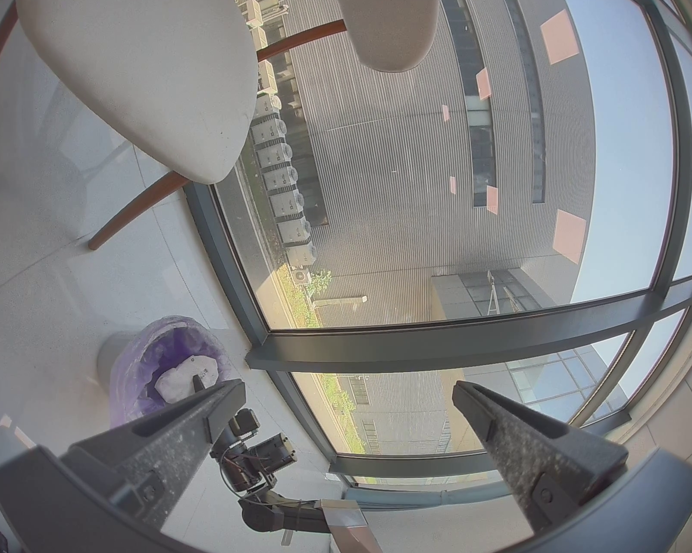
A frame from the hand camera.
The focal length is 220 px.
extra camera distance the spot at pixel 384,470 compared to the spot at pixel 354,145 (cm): 82
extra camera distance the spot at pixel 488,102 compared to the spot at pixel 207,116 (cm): 30
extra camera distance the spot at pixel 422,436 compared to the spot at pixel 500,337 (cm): 56
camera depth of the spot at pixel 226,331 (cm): 74
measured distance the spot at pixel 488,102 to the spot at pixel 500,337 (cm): 75
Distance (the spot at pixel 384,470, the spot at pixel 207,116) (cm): 210
